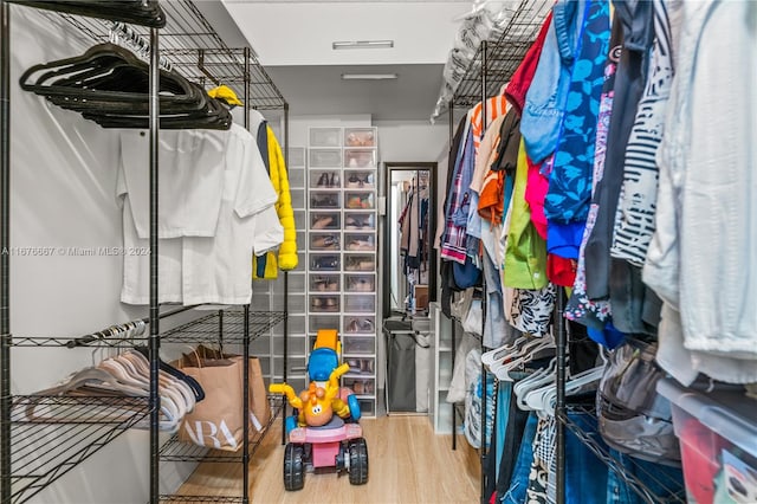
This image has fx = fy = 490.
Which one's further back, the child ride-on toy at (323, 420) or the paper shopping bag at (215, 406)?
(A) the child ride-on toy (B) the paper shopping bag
A
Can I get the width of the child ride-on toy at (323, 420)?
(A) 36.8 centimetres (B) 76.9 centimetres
A
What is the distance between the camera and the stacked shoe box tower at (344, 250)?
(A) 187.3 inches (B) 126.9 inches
B
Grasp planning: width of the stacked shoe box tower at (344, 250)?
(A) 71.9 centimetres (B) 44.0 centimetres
B
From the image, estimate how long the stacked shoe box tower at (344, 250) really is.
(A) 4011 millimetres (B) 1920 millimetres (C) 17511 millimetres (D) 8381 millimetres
B
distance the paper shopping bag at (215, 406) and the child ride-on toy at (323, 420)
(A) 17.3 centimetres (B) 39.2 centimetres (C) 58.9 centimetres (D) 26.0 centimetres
C
